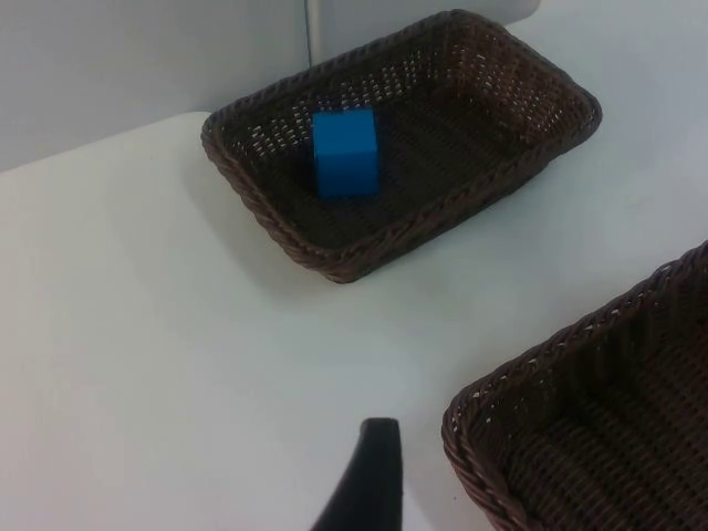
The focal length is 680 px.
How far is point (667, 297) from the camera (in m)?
0.47
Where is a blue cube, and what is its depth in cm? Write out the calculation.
Location: (346, 153)
Opposite edges: (343, 111), (348, 197)
Apparent size = sqrt((348 - 343)**2 + (197 - 111)**2) = 86 px
Physical size ~ 7.0 cm
Depth = focal length * physical size / apparent size = 680 * 7.0 / 86 = 55.3 cm
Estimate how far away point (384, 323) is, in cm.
52.0
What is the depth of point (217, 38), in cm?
61.6
